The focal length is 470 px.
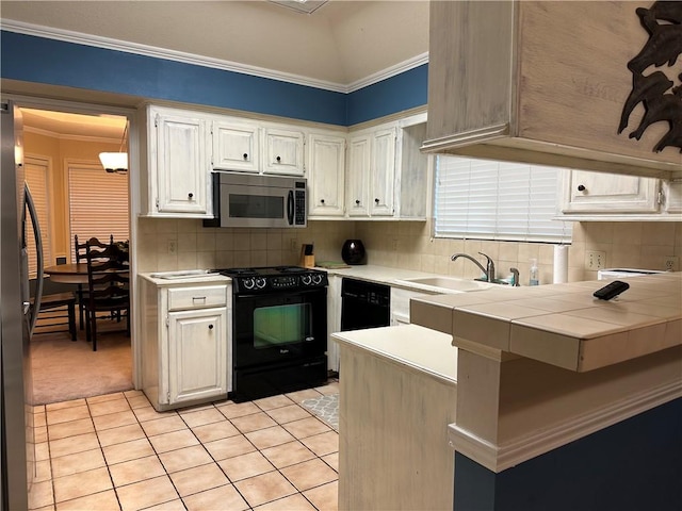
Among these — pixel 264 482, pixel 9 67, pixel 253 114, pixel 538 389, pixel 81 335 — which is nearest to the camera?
pixel 538 389

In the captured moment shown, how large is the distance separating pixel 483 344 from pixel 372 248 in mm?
3729

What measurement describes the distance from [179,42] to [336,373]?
2.90 metres

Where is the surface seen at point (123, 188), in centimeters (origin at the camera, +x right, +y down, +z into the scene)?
(-336, -103, 725)

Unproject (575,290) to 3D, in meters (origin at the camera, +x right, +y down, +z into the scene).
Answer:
(0.64, 0.09, 1.28)

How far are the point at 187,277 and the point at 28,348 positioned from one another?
138cm

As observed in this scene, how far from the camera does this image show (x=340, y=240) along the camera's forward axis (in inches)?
188

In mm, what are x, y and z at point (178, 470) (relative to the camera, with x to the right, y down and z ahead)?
(-892, 1179, 2578)

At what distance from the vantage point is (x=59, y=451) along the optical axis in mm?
2775

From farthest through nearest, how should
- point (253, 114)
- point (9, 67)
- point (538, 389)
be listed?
point (253, 114), point (9, 67), point (538, 389)

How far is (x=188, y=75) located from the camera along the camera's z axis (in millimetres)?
3508

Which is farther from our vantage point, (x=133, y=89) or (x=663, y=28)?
(x=133, y=89)

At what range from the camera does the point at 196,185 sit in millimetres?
3568

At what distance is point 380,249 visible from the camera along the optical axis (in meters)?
4.55

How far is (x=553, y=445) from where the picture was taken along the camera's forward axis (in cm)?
107

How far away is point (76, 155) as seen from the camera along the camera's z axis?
6.74 metres

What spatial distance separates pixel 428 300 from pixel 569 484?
57 centimetres

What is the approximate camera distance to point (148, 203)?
11.3 ft

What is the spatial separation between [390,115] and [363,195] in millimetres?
723

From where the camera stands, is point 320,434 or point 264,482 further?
point 320,434

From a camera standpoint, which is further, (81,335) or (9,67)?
(81,335)

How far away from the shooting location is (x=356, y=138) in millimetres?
4254

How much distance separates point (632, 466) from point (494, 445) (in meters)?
0.60
